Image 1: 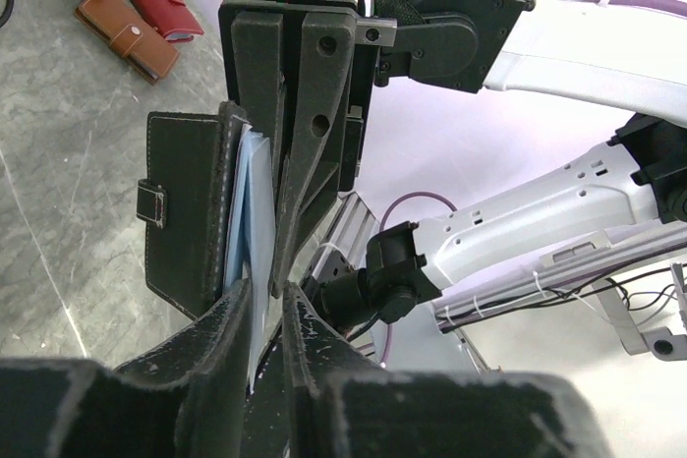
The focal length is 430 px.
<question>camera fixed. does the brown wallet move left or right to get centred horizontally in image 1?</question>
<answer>right</answer>
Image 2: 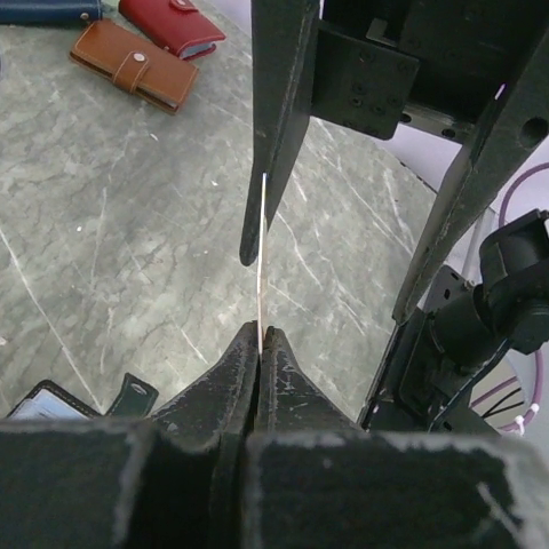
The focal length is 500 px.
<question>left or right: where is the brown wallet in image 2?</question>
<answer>left</answer>
